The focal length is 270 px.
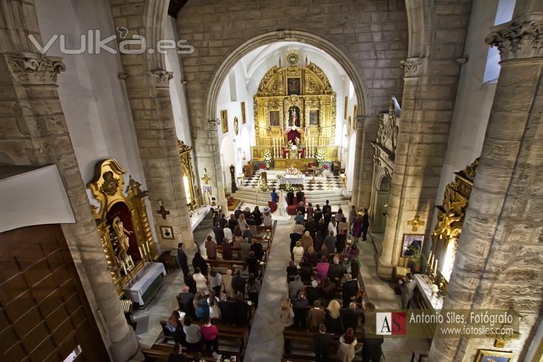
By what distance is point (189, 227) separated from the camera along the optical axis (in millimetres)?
9195

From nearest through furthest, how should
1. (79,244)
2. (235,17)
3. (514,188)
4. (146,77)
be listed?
(514,188), (79,244), (146,77), (235,17)

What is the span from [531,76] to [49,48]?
26.6 feet

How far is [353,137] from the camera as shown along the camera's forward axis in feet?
48.9

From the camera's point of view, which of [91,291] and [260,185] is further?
[260,185]

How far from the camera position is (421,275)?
6969 millimetres

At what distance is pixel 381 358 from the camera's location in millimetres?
5754

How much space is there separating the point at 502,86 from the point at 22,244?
282 inches

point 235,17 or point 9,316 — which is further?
point 235,17

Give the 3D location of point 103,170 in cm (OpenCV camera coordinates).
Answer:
(-421, -26, 677)

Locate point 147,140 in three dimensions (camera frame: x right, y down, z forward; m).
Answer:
(-3.69, -1.19, 8.05)

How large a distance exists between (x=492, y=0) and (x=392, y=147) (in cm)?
418

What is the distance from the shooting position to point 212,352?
17.8 feet

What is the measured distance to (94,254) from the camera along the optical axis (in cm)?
502

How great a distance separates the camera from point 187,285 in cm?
711

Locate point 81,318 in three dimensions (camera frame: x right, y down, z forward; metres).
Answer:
(-3.62, 2.62, 5.16)

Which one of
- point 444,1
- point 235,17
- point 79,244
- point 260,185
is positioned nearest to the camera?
point 79,244

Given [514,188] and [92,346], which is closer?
[514,188]

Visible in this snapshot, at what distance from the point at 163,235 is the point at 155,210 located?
951 mm

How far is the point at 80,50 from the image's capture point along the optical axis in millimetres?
6309

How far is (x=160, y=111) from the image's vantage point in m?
7.77

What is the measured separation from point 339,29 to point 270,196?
8721 mm

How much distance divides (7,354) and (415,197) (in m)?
8.54
